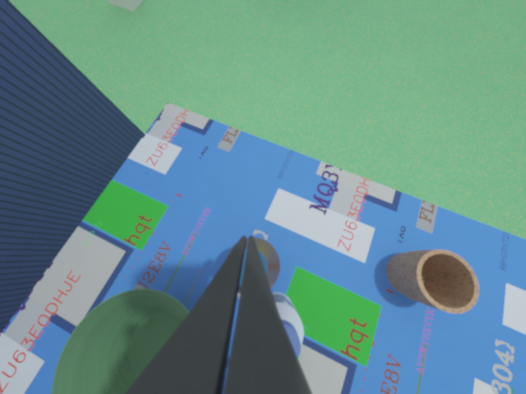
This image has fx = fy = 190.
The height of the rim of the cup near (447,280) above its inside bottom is 57 mm.
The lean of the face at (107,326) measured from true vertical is 33°.
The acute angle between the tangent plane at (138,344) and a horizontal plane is 0°.
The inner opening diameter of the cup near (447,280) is 53 mm.
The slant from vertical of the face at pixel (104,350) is 33°.
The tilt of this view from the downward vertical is 17°.
